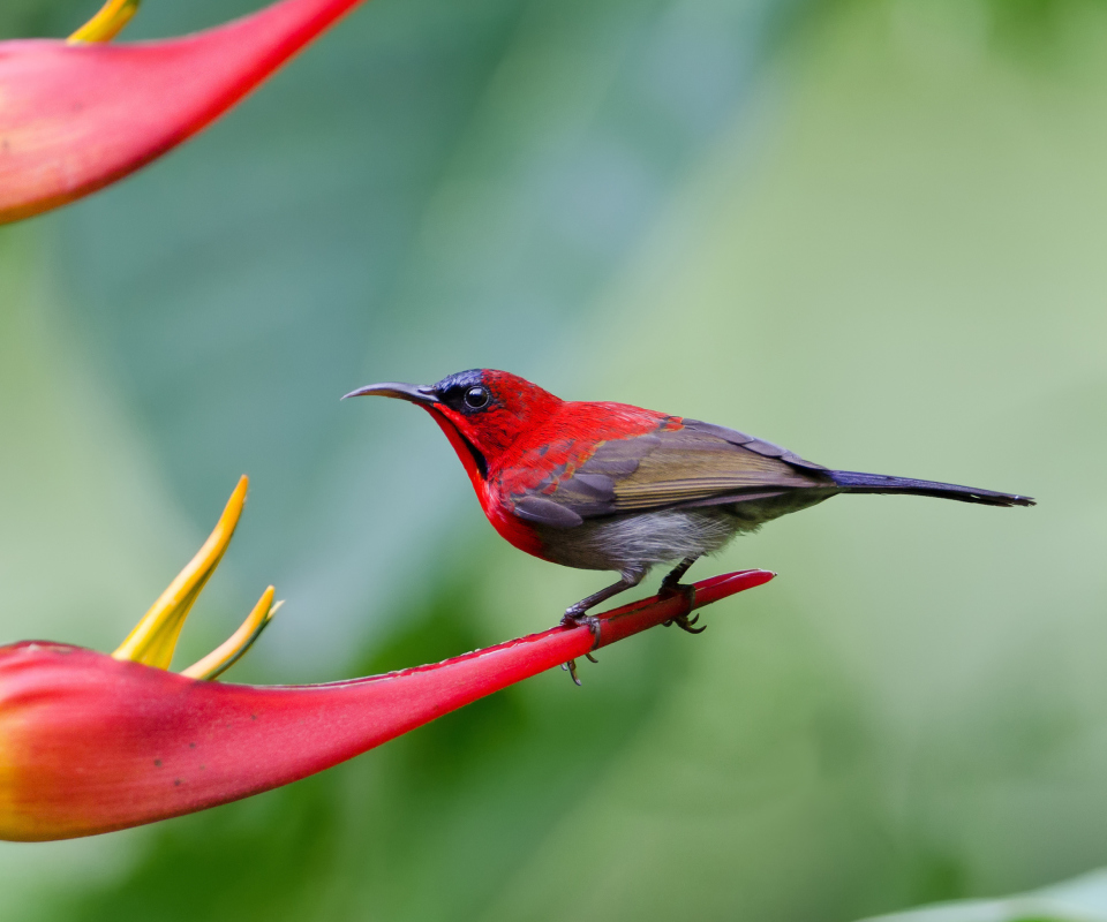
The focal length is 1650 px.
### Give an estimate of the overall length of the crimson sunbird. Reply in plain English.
Somewhere around 120 millimeters.

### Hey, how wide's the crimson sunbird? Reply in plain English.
My estimate is 37 millimeters.

